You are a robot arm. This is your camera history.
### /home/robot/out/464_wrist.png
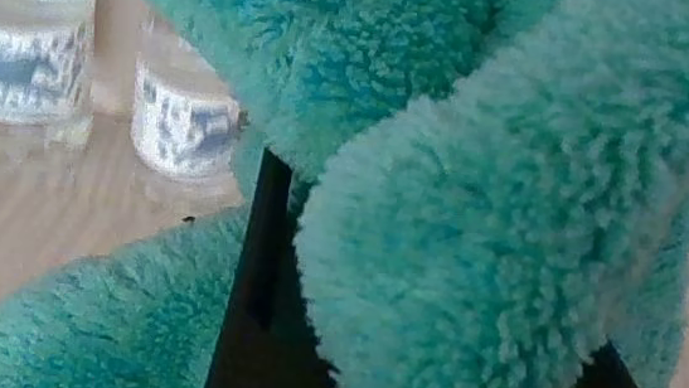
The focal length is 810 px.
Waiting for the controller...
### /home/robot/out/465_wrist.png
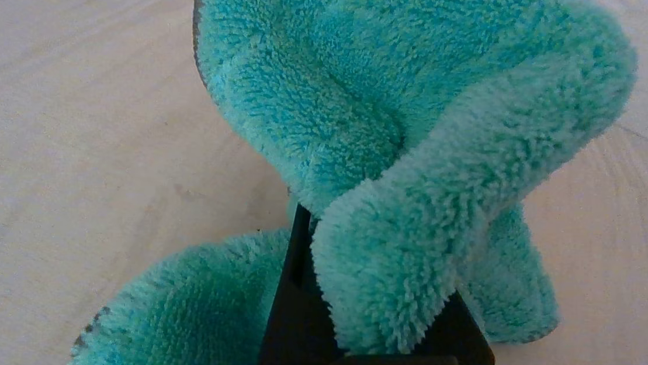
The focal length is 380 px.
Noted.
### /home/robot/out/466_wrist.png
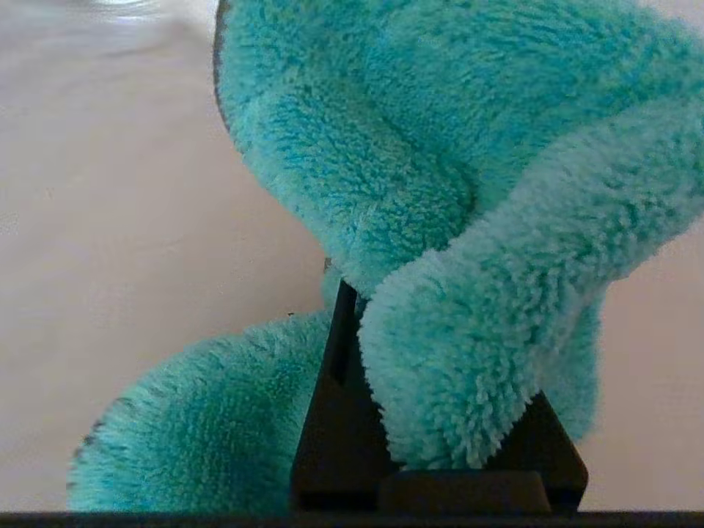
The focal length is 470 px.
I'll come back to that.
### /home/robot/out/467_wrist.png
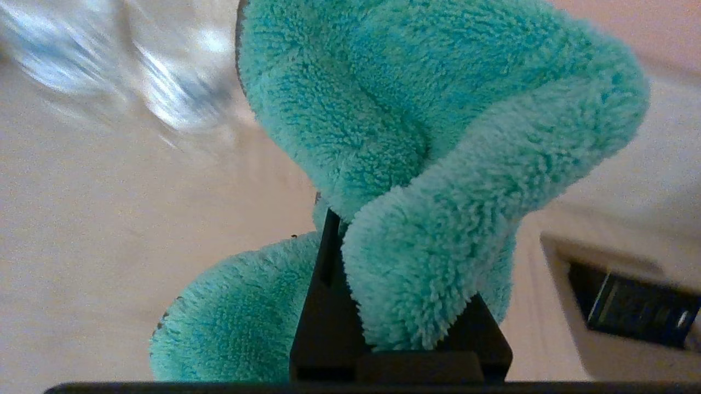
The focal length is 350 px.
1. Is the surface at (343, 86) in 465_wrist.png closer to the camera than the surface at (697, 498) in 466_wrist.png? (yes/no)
Yes
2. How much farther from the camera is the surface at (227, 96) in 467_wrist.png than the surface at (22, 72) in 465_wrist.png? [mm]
129 millimeters
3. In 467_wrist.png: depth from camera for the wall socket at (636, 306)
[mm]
280 millimeters
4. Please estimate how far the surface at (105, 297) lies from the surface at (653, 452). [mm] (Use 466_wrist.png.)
191 millimeters
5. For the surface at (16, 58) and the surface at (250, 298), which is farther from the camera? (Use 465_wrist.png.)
The surface at (16, 58)
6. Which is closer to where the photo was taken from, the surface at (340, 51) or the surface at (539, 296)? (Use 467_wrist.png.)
The surface at (340, 51)
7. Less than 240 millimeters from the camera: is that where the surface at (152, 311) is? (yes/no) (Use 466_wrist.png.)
Yes
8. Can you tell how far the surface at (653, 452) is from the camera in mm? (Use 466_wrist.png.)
165 millimeters
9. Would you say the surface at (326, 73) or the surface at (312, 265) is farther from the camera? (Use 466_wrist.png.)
The surface at (312, 265)
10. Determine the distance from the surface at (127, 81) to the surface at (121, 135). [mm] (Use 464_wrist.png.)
33 millimeters
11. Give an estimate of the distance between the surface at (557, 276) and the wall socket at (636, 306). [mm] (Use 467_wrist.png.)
59 millimeters
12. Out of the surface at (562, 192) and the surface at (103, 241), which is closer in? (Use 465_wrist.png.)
The surface at (103, 241)
